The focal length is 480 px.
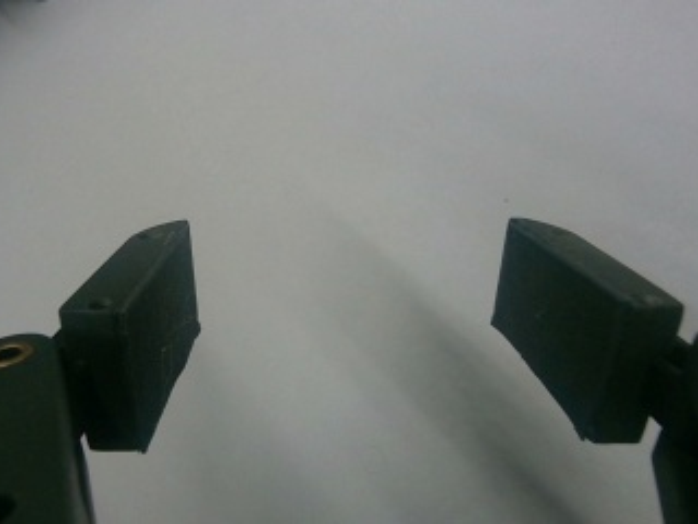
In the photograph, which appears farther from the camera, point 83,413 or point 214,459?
point 214,459

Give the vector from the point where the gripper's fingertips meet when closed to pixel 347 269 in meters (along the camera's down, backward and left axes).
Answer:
(-0.004, -0.047, 0.001)

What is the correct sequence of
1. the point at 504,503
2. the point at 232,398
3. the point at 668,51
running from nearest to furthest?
the point at 504,503 → the point at 232,398 → the point at 668,51

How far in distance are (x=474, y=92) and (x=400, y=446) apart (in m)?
0.131

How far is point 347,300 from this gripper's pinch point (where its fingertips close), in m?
0.042

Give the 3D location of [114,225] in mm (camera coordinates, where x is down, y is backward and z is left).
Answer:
(-15, -192, 98)

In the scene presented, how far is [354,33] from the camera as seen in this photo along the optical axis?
0.706ft

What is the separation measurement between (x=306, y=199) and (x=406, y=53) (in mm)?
80

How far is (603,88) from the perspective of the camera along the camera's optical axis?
173mm

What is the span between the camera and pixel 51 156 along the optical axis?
8.77 inches

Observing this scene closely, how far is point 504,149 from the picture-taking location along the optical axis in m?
0.169

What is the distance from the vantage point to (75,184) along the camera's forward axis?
0.209 metres

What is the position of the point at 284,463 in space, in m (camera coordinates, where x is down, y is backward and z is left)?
(0.058, -0.134, 0.019)

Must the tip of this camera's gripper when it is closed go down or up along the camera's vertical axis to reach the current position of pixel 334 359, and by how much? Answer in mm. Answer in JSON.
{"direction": "down", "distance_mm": 23}

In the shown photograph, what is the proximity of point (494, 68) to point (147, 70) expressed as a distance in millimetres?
170

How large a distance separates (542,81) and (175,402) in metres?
0.172

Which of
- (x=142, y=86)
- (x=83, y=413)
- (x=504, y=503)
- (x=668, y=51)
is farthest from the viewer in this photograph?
(x=142, y=86)

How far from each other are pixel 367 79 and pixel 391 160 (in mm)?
46

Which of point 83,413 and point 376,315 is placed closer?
point 83,413

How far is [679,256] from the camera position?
14.0 centimetres

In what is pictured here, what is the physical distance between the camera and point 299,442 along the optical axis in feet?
0.448

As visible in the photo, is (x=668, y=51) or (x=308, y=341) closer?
(x=308, y=341)

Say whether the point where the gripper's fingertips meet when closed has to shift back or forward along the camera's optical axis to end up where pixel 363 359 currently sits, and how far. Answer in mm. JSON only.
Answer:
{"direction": "forward", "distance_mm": 31}

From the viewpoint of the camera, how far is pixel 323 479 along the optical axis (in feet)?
0.427

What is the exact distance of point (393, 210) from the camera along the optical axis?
0.167 m

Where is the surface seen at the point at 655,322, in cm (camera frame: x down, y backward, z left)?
(0.9, -7.1, -4.4)

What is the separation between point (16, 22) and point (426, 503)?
36.8 centimetres
